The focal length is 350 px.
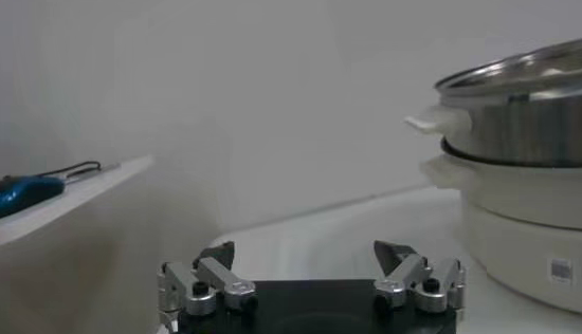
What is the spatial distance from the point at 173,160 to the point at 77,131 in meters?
0.210

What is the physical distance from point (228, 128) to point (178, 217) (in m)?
0.230

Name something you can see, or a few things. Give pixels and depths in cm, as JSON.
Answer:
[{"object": "steamer", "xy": [538, 127], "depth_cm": 27.6}]

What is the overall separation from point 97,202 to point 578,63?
88.0cm

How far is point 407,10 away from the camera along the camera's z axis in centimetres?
63.4

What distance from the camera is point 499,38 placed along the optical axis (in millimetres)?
637

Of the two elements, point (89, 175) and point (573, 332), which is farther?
point (89, 175)

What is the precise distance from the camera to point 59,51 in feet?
2.240

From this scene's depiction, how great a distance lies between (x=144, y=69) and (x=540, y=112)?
0.655 m

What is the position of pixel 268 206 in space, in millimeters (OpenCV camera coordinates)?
(-49, 84, 742)

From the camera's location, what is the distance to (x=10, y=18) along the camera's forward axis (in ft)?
2.205

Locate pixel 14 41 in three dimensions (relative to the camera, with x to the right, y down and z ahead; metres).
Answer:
(-0.555, -0.251, 0.683)

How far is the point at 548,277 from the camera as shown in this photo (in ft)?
1.030

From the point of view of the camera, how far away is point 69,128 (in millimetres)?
722

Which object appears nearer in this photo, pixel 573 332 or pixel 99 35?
pixel 573 332

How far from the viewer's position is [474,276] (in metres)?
0.405

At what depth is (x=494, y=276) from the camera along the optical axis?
1.238 feet

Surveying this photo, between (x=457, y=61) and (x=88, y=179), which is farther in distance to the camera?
(x=457, y=61)
